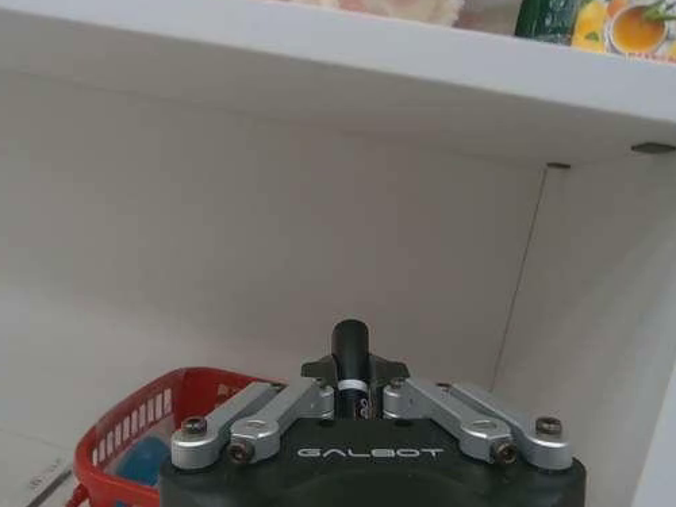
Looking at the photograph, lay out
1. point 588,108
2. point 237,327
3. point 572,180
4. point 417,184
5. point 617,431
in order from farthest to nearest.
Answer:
point 237,327, point 417,184, point 572,180, point 617,431, point 588,108

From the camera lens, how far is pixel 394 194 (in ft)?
1.376

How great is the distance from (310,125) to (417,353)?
202 millimetres

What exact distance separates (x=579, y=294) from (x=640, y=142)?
0.096 metres

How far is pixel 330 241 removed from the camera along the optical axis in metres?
0.430

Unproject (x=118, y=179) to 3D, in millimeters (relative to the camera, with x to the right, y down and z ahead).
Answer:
(-188, -64, 447)

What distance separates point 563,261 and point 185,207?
29.3cm

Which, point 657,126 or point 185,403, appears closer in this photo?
point 657,126

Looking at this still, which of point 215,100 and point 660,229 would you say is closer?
point 660,229

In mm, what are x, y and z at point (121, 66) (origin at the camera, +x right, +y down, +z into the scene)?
(-118, -101, 283)

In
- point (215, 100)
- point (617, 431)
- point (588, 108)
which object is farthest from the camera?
point (215, 100)

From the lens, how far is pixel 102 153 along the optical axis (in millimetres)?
446

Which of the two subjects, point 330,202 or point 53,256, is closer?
point 330,202

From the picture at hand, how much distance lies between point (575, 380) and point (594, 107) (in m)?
0.146

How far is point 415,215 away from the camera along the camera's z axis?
420mm

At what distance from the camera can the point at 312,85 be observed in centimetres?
23.1

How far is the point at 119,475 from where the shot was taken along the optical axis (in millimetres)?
332

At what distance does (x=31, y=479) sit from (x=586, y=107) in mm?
448

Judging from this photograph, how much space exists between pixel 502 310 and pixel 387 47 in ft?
0.959

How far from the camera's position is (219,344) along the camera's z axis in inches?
17.81

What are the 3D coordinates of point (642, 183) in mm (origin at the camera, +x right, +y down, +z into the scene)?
(134, -31, 234)

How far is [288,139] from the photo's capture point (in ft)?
1.391

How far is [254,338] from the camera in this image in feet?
1.470
